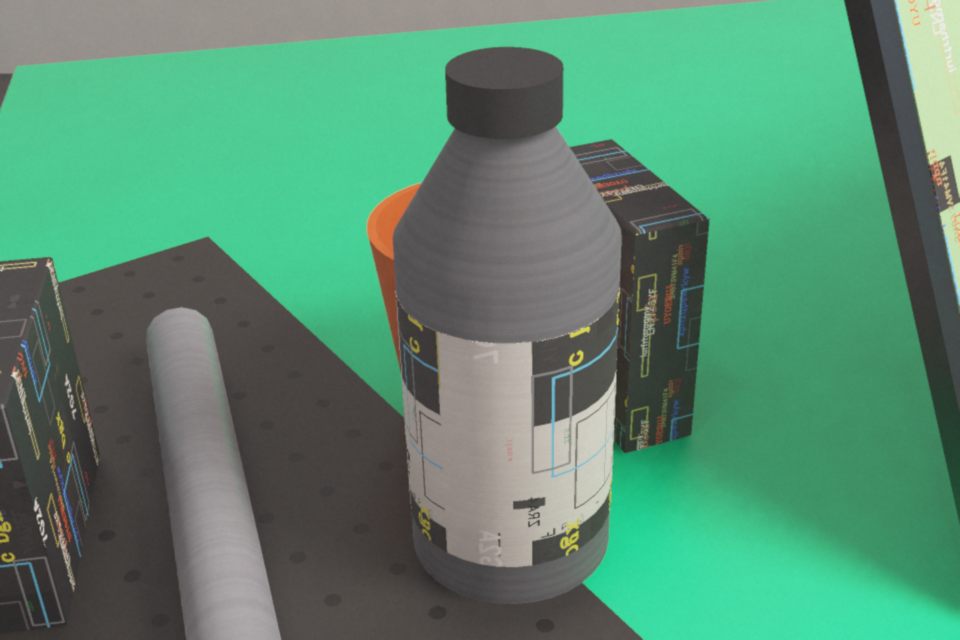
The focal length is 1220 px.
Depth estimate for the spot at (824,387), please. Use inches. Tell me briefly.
Roughly 18.0 inches from the viewpoint.
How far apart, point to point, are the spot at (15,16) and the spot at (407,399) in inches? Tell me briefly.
Straight line: 122.5 inches.
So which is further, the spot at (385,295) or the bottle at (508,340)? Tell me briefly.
Probably the spot at (385,295).
